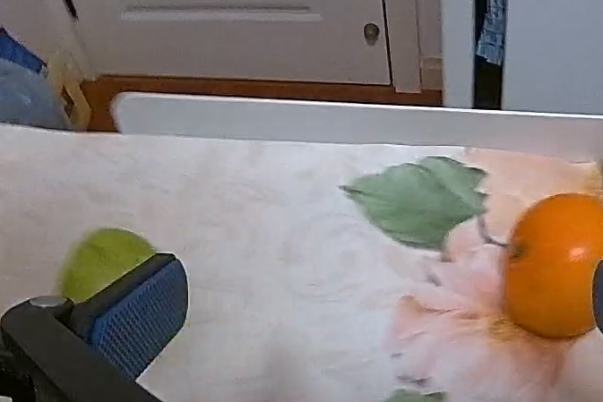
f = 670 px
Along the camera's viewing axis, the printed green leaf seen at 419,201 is 32.3cm out.
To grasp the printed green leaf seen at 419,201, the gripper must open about 5.5cm.
